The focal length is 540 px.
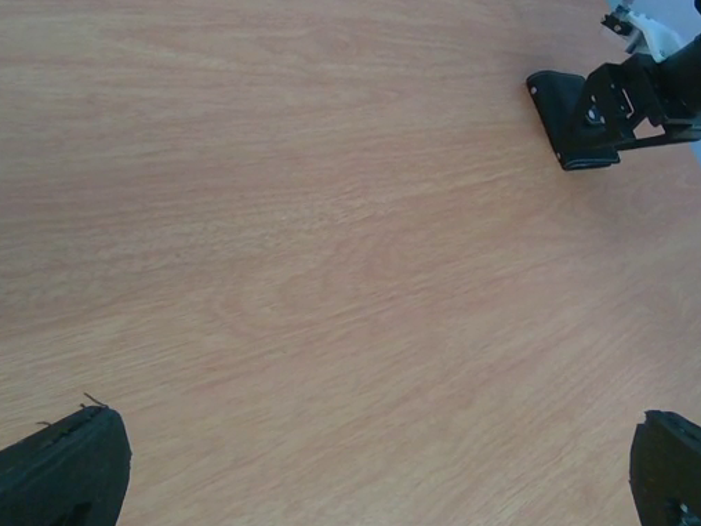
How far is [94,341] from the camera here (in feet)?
0.853

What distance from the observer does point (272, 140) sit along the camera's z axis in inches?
13.93

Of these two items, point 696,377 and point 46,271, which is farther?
point 696,377

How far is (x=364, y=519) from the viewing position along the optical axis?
290 millimetres

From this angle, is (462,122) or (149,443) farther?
(462,122)

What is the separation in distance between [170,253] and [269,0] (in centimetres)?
22.2

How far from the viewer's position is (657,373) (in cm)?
46.2

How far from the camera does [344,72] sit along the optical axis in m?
0.410

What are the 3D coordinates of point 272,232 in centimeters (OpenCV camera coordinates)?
(-4.7, -1.8, 32.9)

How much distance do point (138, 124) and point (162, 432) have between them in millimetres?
171

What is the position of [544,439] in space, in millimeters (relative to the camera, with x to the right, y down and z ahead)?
(134, 122, 371)

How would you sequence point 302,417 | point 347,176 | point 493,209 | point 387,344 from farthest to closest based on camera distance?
point 493,209, point 347,176, point 387,344, point 302,417

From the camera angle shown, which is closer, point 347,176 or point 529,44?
point 347,176

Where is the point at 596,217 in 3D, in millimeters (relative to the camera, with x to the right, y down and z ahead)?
(237, -44, 506)

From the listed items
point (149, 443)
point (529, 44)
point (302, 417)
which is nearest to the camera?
point (149, 443)

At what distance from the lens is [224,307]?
0.974 ft

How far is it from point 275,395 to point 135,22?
0.243 meters

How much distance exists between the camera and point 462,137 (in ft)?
1.480

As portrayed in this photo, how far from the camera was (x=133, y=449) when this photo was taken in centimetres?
25.1

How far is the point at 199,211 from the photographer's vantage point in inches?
12.22

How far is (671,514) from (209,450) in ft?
0.741

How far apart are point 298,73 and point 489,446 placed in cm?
28.7

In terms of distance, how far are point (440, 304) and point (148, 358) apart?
0.191m
